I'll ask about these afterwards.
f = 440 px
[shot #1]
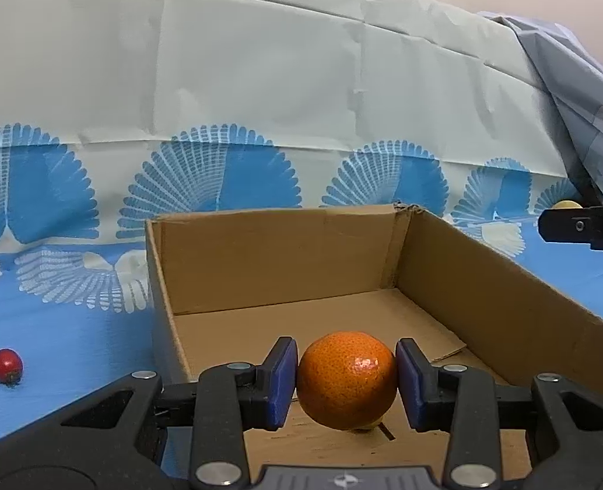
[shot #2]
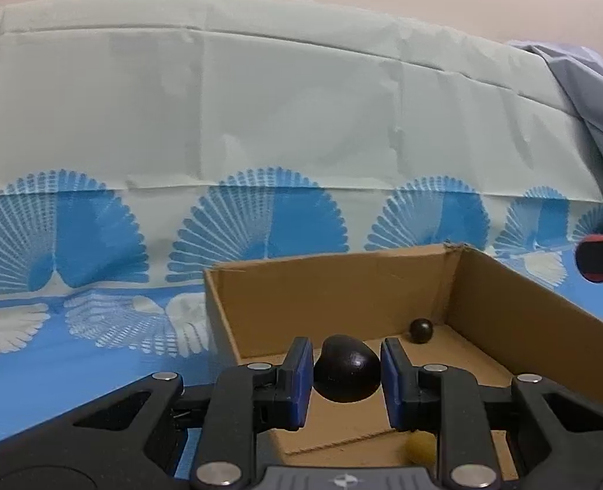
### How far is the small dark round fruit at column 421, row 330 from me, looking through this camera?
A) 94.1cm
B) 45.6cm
B)

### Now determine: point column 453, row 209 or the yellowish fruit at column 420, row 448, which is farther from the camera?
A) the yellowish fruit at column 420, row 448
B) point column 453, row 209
B)

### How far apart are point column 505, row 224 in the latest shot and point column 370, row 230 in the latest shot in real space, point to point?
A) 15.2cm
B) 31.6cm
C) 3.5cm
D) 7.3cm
B)

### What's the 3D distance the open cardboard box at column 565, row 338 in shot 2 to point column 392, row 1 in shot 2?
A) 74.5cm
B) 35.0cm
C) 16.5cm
A)

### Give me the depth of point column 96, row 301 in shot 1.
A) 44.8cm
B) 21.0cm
A)

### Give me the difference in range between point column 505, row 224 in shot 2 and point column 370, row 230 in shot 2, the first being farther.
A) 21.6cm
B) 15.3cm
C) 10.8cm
C)

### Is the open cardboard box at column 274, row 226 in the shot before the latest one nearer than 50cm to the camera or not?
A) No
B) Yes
B)

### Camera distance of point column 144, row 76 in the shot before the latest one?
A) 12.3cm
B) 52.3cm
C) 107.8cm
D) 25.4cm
B)

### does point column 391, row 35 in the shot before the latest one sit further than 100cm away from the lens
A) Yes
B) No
B)

